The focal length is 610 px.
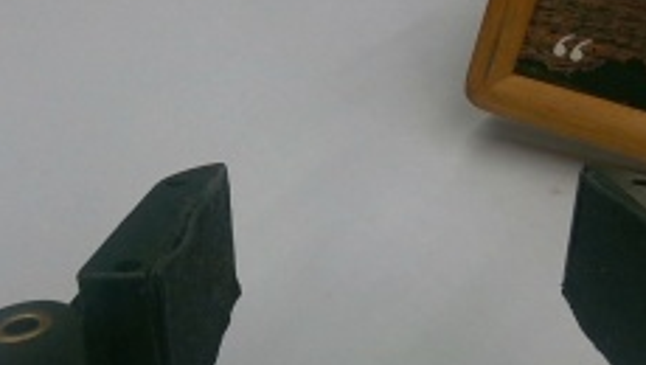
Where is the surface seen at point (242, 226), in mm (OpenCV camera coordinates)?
(-25, 14, 199)

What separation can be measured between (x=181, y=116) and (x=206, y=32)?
0.058 meters

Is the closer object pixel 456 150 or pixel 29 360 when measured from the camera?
pixel 29 360

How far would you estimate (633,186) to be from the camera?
9.5 centimetres

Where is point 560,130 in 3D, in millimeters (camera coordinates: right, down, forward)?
(79, -17, 198)

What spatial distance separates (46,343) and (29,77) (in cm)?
22.2

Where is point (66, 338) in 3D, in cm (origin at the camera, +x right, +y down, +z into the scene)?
(-3.0, 1.8, 7.2)

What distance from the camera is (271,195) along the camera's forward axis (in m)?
0.208

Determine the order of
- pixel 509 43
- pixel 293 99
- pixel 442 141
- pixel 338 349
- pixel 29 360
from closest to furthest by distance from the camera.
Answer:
1. pixel 29 360
2. pixel 338 349
3. pixel 509 43
4. pixel 442 141
5. pixel 293 99

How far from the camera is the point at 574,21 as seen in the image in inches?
7.60

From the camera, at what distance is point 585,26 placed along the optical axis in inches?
7.57

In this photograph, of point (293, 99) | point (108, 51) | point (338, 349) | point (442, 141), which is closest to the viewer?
point (338, 349)

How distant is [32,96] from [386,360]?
0.183m

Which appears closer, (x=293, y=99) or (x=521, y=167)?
(x=521, y=167)

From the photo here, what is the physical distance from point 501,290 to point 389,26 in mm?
146

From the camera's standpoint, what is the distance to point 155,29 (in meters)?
0.287

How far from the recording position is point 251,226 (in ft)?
0.652

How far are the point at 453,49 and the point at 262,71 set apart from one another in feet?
0.266

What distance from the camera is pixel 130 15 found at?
0.971 ft

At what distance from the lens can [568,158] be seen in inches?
8.31

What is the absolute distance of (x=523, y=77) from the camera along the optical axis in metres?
0.203

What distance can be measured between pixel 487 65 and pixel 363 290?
3.35 inches

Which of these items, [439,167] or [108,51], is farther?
[108,51]
